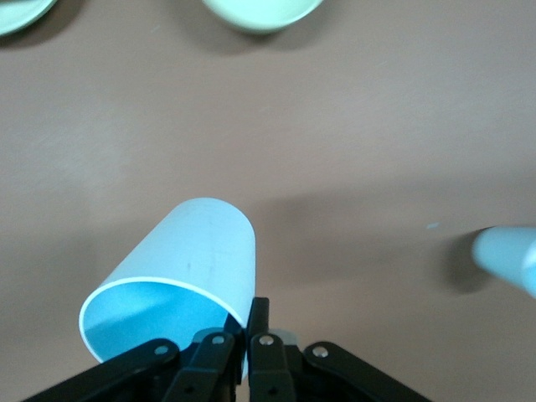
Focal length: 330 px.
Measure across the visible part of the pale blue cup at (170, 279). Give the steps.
Actual size: about 8.1 cm
Edge pixels: (80, 311), (255, 251)
Apparent size = sqrt((255 - 80)^2 + (311 - 251)^2) = 185 px
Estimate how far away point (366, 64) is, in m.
0.360
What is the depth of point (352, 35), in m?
0.354
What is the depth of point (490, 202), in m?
0.403
